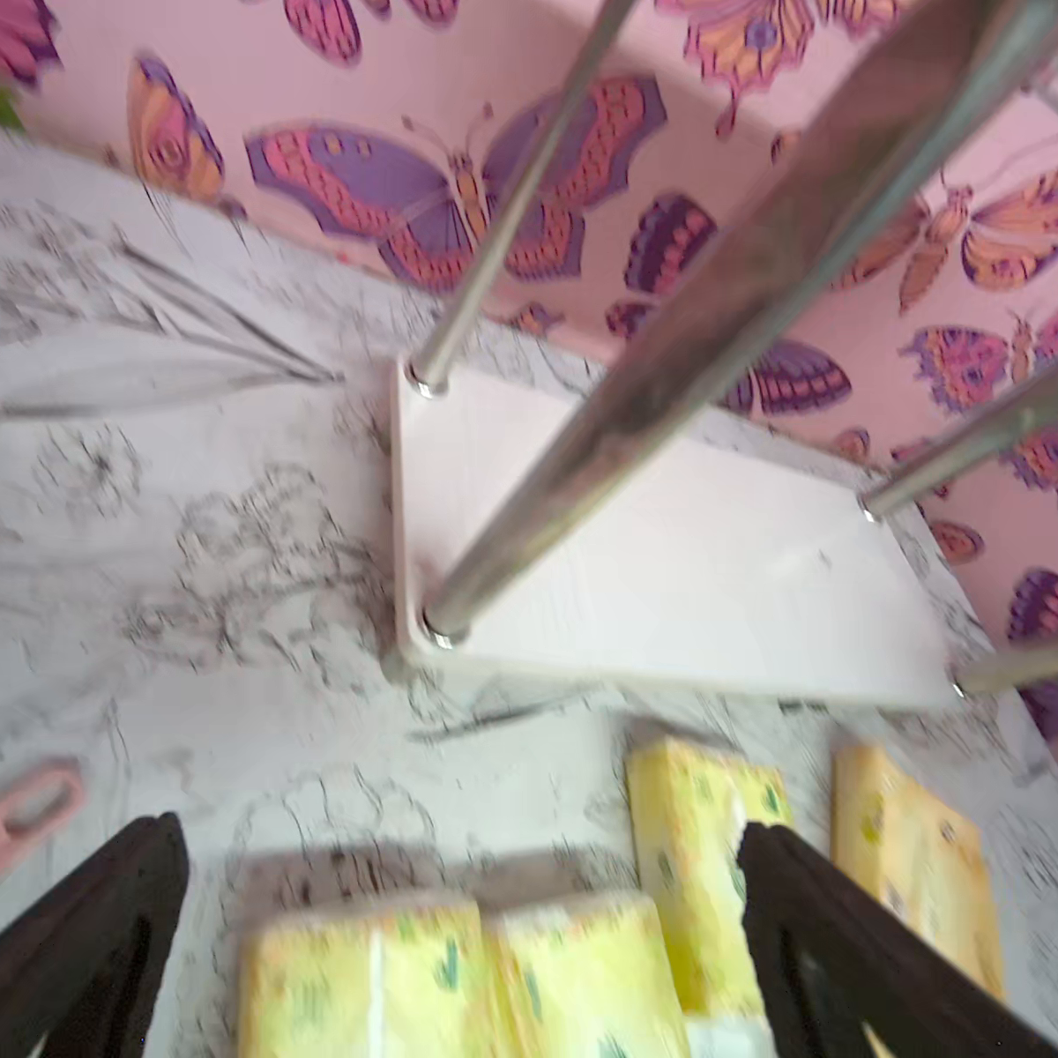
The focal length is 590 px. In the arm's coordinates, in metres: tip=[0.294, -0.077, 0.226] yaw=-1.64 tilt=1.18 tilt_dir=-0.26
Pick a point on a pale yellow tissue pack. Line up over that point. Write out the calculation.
Pale yellow tissue pack: at (576, 953)
Where the gripper would land: (259, 947)
Offset right in the picture: about 0.145 m
Offset up in the picture: about 0.002 m
Picture right, in the arm's axes = (cos(yaw), sin(yaw)) = (cos(-1.64), sin(-1.64)) = (-0.069, -0.998)
Picture up, in the arm's axes = (-sin(yaw), cos(yaw)) = (0.998, -0.069)
Move = offset right * picture right + offset up * picture up = 0.145 * (-0.069, -0.998) + 0.002 * (0.998, -0.069) = (-0.008, -0.145) m
Goal = tip + move = (0.294, -0.077) + (-0.008, -0.145) = (0.286, -0.222) m
Distance to move = sqrt((-0.008)^2 + (-0.145)^2) = 0.145 m
Already lined up (within 0.02 m)? 0.145 >= 0.02, so no
